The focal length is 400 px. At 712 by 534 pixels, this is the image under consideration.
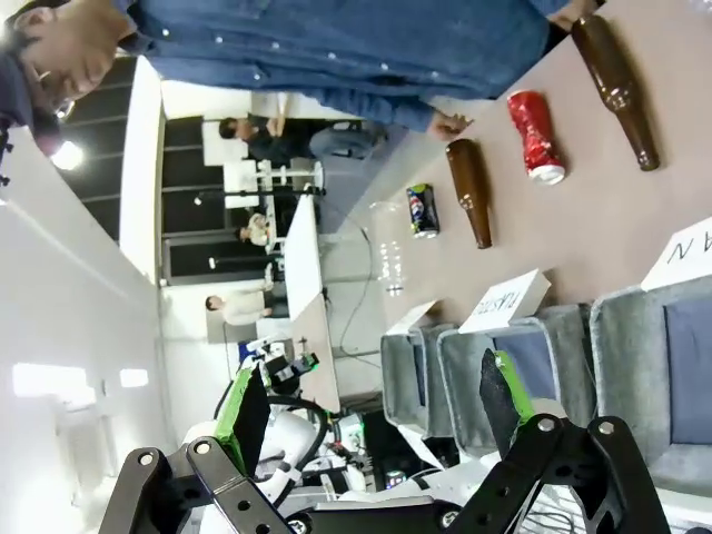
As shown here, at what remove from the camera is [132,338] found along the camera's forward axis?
370.3 centimetres

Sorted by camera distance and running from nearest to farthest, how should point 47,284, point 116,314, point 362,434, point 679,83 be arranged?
point 679,83
point 362,434
point 47,284
point 116,314

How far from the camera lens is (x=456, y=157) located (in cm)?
67.5

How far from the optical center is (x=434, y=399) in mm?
720

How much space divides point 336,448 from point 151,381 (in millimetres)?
3051

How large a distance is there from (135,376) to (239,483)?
164.65 inches

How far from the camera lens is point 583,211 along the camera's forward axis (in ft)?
1.537

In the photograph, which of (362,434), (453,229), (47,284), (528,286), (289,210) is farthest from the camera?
(289,210)

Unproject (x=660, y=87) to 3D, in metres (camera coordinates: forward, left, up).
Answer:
(0.319, -0.332, 0.203)

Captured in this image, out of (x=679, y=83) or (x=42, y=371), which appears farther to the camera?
(x=42, y=371)

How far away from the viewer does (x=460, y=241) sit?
77.2 centimetres

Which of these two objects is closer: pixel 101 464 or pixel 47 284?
pixel 47 284

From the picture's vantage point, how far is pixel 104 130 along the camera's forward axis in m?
4.385

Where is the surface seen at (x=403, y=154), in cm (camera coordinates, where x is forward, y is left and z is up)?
(281.3, -34.3, 85.2)

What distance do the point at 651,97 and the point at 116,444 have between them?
11.821 feet

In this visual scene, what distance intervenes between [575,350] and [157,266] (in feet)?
17.352

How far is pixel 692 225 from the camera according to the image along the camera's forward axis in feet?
1.031

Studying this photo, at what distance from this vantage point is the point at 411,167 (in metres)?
2.705

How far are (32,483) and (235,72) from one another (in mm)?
2186

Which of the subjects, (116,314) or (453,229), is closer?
(453,229)

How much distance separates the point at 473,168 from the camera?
662 millimetres

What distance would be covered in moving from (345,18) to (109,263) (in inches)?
142.19

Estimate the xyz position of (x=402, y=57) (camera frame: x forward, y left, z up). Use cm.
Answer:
(55.1, -7.1, 32.4)
